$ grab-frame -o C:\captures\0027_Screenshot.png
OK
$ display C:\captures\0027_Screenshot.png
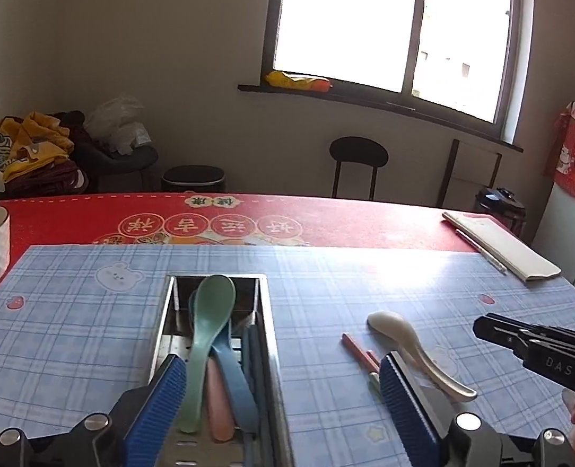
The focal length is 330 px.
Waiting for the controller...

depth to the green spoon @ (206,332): 257 mm
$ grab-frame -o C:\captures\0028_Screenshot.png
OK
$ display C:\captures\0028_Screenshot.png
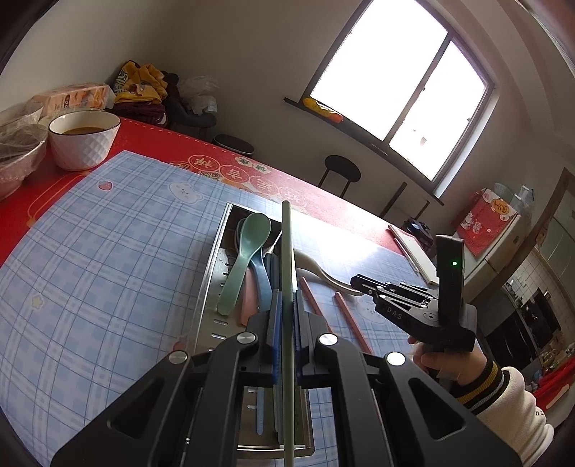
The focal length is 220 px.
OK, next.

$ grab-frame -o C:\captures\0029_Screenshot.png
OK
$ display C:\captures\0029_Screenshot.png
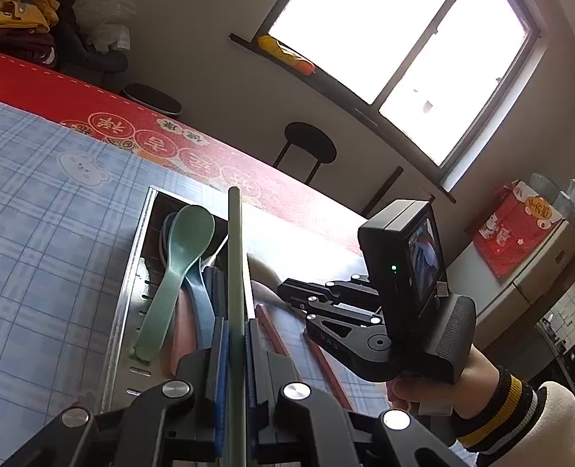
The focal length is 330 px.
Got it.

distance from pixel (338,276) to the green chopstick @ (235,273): 356 mm
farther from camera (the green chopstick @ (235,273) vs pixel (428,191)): Pixel (428,191)
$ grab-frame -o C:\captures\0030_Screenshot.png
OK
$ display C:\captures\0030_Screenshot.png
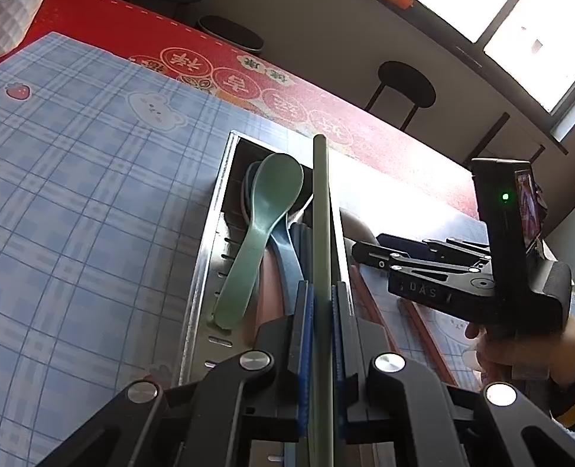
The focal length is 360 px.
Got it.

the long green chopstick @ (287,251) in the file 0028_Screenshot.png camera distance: 131 mm
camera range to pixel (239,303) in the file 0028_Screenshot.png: 229 mm
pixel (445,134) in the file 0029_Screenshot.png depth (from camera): 1766 mm
